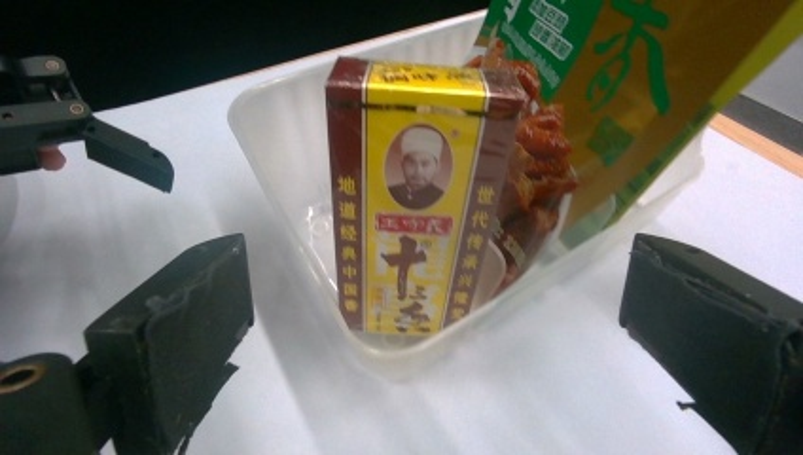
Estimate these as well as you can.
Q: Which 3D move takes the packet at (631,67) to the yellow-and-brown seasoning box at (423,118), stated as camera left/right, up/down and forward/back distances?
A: Left 7.0cm, down 2.0cm, back 1.1cm
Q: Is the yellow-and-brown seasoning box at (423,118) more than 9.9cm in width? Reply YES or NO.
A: NO
